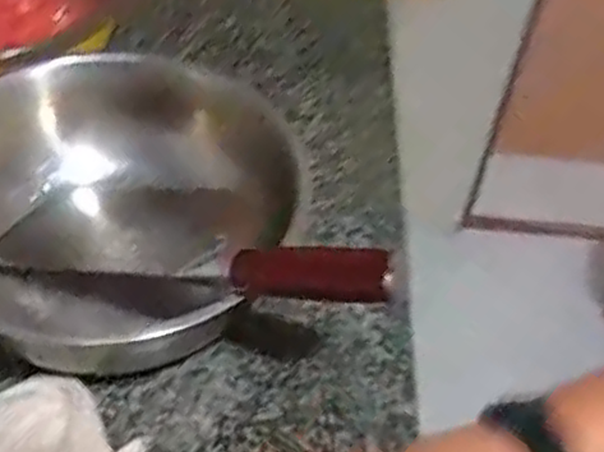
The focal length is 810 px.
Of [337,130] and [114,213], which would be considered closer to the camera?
[114,213]

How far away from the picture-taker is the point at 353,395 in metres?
0.53

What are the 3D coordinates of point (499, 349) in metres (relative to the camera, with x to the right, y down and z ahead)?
(0.398, 0.248, 1.683)

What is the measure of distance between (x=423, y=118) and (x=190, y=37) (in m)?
0.84

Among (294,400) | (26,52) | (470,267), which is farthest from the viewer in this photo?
(470,267)

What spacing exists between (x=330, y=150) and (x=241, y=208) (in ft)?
0.50

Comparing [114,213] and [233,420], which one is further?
[114,213]

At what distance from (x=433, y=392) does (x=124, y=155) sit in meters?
1.27

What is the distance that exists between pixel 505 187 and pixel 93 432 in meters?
1.44

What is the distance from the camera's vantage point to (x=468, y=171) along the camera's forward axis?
5.152ft

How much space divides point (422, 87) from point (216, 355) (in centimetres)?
106.7

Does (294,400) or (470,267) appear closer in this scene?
(294,400)

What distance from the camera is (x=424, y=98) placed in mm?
1520

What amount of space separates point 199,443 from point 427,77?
3.639 feet

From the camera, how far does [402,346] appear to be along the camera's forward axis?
559 millimetres

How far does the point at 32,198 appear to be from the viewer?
554 mm

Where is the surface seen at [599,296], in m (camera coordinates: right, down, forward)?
(0.546, 0.130, 1.546)

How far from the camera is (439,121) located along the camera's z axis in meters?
1.53

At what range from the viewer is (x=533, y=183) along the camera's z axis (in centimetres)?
179.9

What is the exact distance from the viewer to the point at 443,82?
1.49m

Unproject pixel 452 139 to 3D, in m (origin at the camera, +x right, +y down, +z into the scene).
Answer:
(0.284, -0.164, 1.557)

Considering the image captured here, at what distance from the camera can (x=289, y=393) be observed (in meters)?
0.53

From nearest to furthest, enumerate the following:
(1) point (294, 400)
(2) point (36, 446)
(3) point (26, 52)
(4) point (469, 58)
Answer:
(2) point (36, 446), (1) point (294, 400), (3) point (26, 52), (4) point (469, 58)
